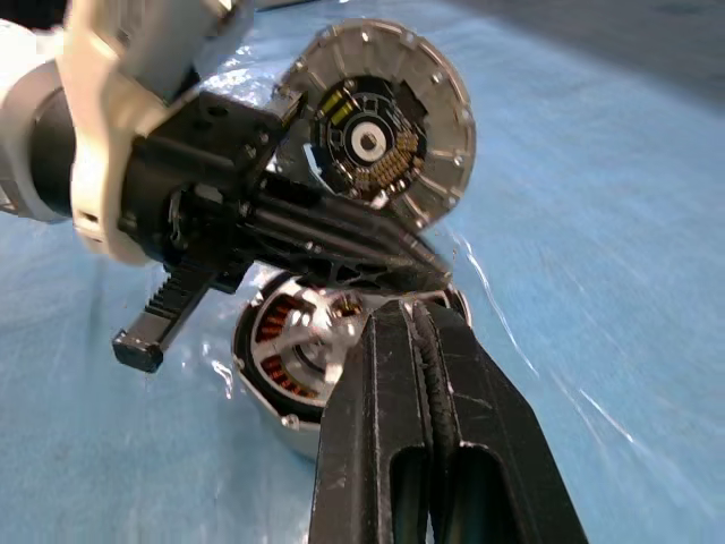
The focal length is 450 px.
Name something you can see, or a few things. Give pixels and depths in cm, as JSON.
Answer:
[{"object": "round grey disc", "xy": [380, 129], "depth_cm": 17.9}]

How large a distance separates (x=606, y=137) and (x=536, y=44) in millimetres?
210

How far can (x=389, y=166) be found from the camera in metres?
0.18

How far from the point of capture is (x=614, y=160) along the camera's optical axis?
11.72 inches

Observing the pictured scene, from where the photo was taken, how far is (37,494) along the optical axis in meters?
0.17

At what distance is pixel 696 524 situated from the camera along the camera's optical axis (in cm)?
14.2

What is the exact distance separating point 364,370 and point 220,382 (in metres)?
0.14

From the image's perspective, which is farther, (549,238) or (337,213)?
(549,238)

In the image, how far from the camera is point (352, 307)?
17.3cm

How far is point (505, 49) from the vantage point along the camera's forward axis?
469mm

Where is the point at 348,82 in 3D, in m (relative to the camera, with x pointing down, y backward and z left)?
(-0.075, -0.174, 0.003)

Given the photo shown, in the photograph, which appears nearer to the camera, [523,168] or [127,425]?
[127,425]

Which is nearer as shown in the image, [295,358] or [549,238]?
[295,358]

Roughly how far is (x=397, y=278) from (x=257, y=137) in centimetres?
5.9

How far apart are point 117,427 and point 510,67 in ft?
1.45

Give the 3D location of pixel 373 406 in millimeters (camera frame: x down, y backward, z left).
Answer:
(20, -66, -3)

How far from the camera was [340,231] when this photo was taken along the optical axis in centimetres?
13.4

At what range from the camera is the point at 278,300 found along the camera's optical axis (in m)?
0.18
